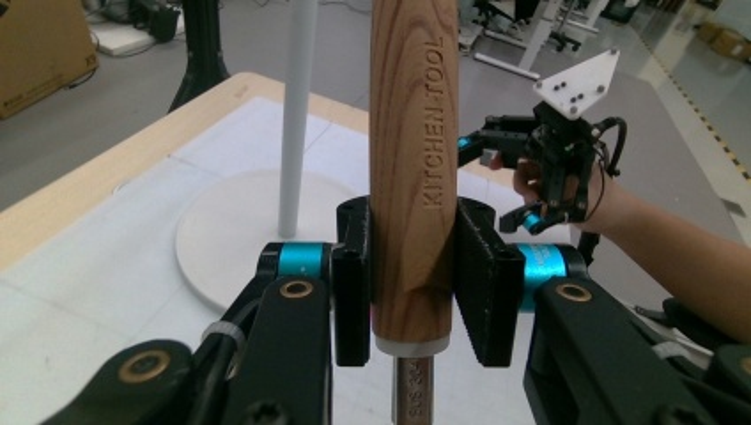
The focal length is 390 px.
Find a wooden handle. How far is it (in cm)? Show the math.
Position in the image: (413, 39)
Edge pixels: (371, 171), (456, 171)
Size in pixels = 456 - 371 = 85 px
Physical size ≈ 2.0 cm
Depth = focal length · physical size / size in pixels = 390 · 2.0 / 85 = 9.2 cm
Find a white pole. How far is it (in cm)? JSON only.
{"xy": [293, 162], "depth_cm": 33.6}
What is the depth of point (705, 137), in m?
2.597
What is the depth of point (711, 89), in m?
3.518
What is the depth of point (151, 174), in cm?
42.9
